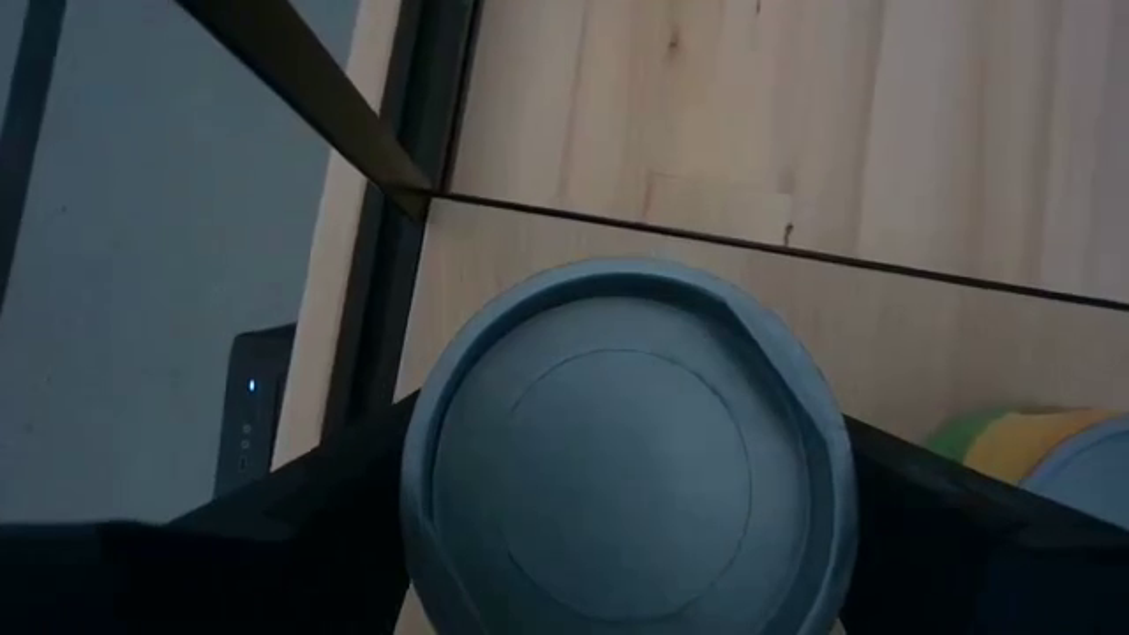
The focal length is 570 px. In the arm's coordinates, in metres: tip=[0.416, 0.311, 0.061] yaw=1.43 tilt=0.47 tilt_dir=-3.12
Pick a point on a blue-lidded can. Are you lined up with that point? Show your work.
Blue-lidded can: at (628, 448)
Going straight down, the gripper lands at: (621, 423)
Offset right in the picture: about 0.001 m
Offset up in the picture: about -0.003 m
Picture right, in the arm's axes = (cos(yaw), sin(yaw)) = (cos(1.43), sin(1.43)) = (0.140, 0.990)
Picture up, in the arm's axes = (-sin(yaw), cos(yaw)) = (-0.990, 0.140)
Move = offset right * picture right + offset up * picture up = 0.001 * (0.140, 0.990) + (-0.003) * (-0.990, 0.140) = (0.003, 0.001) m
Target = tip + move = (0.416, 0.311) + (0.003, 0.001) = (0.419, 0.312) m
Distance to move = sqrt(0.003^2 + 0.001^2) = 0.003 m
Lined up (within 0.02 m)? 0.003 < 0.02, so yes
